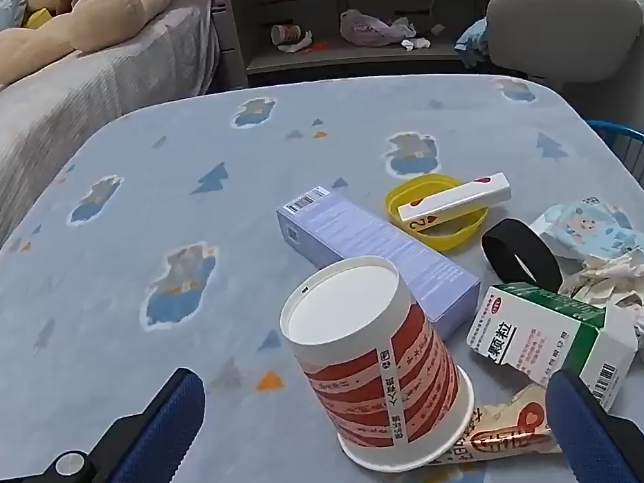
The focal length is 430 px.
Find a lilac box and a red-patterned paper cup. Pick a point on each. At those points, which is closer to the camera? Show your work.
Lilac box: pixel (328, 229), depth ≈ 28.4 cm
Red-patterned paper cup: pixel (386, 379), depth ≈ 15.8 cm
Depths: 15.8 < 28.4
Answer: red-patterned paper cup
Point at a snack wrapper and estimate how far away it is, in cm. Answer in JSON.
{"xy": [509, 429], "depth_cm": 18.7}
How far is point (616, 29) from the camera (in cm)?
67.6
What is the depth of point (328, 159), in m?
0.41
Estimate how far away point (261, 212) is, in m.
0.35
